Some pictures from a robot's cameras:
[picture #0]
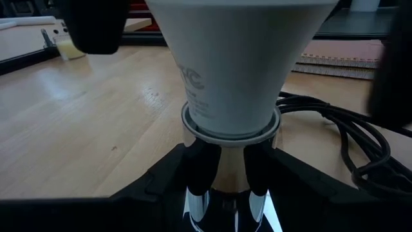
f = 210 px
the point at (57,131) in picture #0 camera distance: 209 mm
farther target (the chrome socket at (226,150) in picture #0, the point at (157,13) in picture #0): the chrome socket at (226,150) in picture #0
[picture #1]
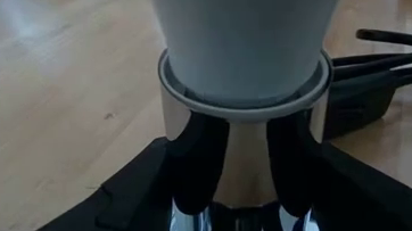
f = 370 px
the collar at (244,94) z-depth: 76 mm
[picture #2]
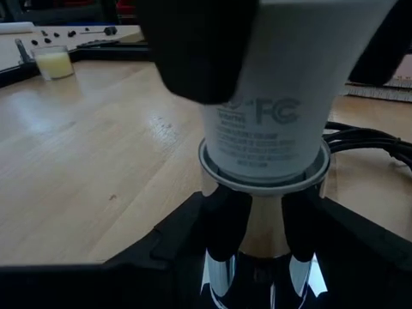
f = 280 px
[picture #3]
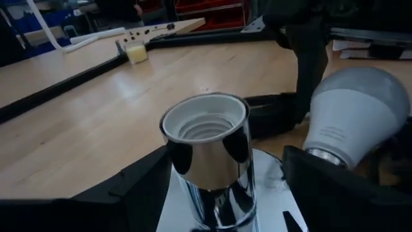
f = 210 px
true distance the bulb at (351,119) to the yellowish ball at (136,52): 470 mm
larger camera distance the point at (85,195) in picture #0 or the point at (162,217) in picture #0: the point at (85,195) in picture #0
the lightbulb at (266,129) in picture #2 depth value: 60 mm
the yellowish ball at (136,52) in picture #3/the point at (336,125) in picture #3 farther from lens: the yellowish ball at (136,52) in picture #3
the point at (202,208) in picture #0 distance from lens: 95 mm
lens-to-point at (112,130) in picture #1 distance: 195 mm
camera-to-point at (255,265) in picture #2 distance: 88 mm
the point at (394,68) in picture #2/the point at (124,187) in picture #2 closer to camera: the point at (394,68) in picture #2
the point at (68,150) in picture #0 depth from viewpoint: 184 mm
